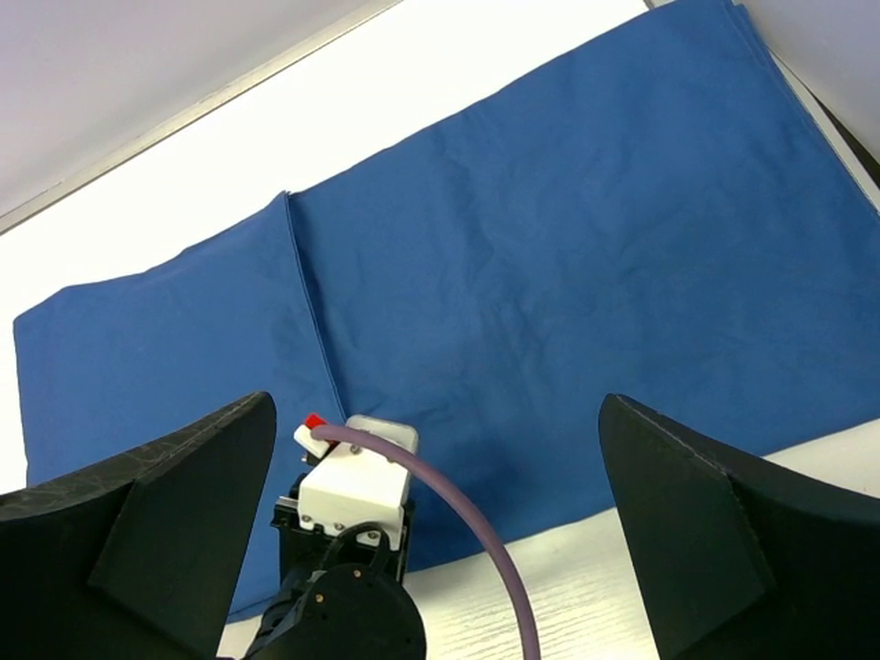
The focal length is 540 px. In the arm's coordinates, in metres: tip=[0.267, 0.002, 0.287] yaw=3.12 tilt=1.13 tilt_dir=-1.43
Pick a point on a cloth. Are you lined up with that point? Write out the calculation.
Cloth: at (637, 223)
Spot straight below the gripper: (556, 434)
Offset right in the image ≈ 0.070 m
Offset up in the image ≈ 0.165 m
Image right, in the arm's axes = (cos(yaw), sin(yaw)) = (cos(3.12), sin(3.12)) = (-1.000, 0.022)
Image up, in the arm's axes = (-sin(yaw), cos(yaw)) = (-0.022, -1.000)
Move = offset right × image right + offset up × image up = 0.070 × (-1.000, 0.022) + 0.165 × (-0.022, -1.000) = (-0.074, -0.163) m
New position = tip + move = (0.267, 0.002) + (-0.074, -0.163) = (0.193, -0.161) m
Distance to move = √((-0.074)² + (-0.163)²) = 0.179 m
Lined up (within 0.02 m)? 0.179 ≥ 0.02, so no
